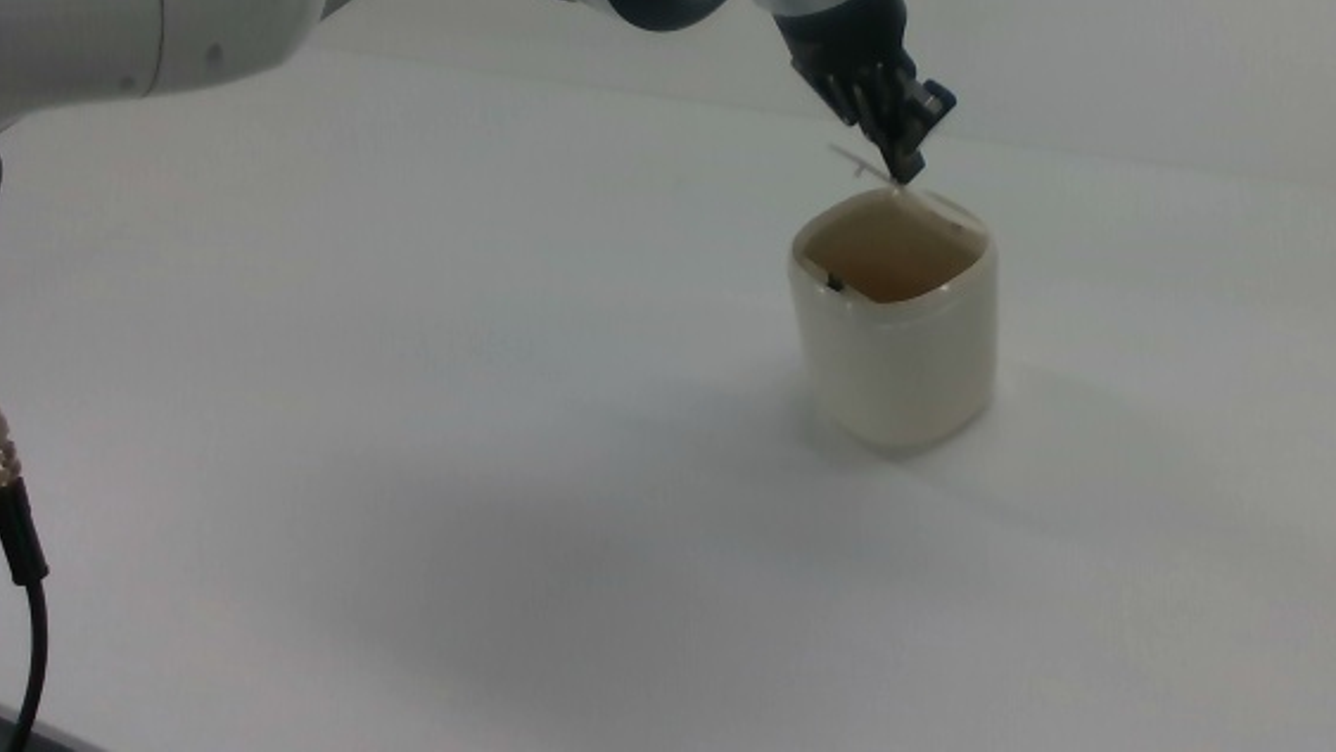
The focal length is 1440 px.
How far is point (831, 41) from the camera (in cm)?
82.2
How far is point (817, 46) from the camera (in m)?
0.826
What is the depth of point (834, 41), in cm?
82.1
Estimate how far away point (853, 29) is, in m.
0.818
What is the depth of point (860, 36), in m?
0.822
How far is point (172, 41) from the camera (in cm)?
54.5
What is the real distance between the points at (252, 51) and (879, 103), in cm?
41.3
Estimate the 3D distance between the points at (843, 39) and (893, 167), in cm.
14.1
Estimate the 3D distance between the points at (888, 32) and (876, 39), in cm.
0.9
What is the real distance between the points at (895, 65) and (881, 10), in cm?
3.9
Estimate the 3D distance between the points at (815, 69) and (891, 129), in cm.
8.1
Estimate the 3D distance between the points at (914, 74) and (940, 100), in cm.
2.2
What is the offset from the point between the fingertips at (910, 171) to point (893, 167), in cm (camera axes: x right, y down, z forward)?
-1.3, -0.3, -1.6
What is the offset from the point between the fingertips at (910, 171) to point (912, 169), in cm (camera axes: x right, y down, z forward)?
-0.1, -0.1, -2.0
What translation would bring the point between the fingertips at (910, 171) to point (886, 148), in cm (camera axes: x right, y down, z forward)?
-1.9, -1.5, -3.3
